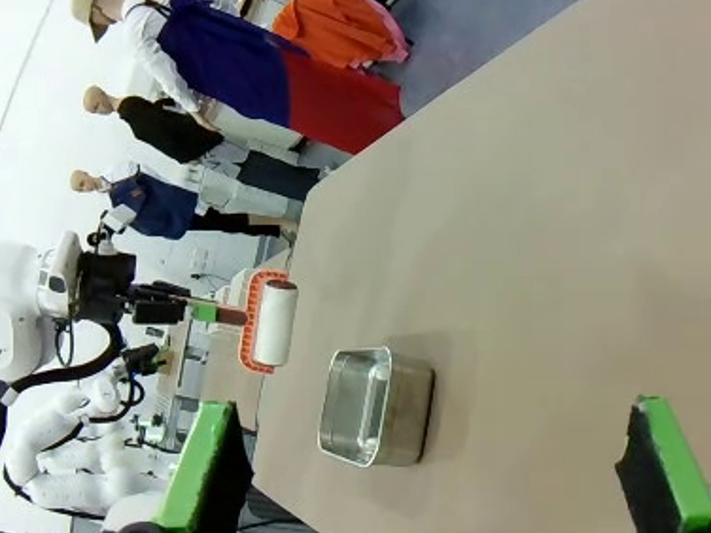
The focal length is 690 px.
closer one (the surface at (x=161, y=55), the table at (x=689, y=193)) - The table at (x=689, y=193)
